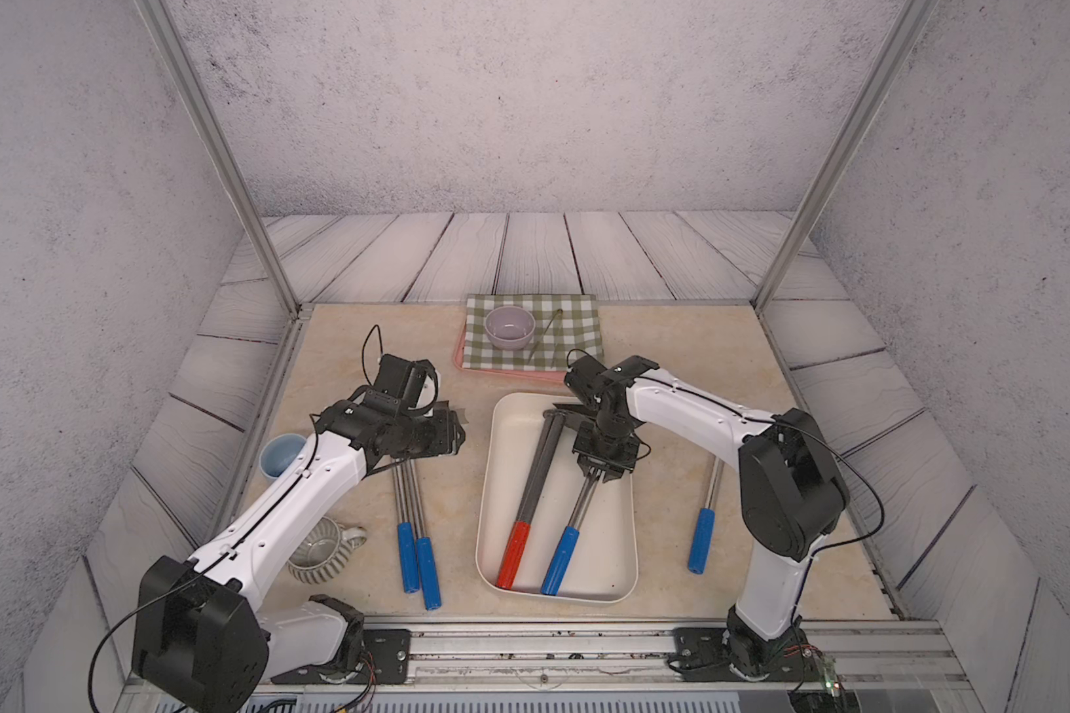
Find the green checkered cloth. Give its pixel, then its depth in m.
(554, 316), 1.195 m
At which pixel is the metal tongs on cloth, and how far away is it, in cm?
(558, 314), 120.0 cm
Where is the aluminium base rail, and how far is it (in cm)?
(446, 658), 75.8 cm
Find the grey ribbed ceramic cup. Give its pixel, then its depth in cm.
(321, 561), 77.0 cm
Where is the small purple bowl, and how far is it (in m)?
(509, 327), 1.140 m
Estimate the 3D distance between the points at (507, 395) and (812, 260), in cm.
72.8
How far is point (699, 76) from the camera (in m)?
0.871
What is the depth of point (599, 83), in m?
0.880
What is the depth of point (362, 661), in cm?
73.5
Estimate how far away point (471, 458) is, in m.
0.985
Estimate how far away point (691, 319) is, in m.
1.215
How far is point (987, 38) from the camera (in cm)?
68.3
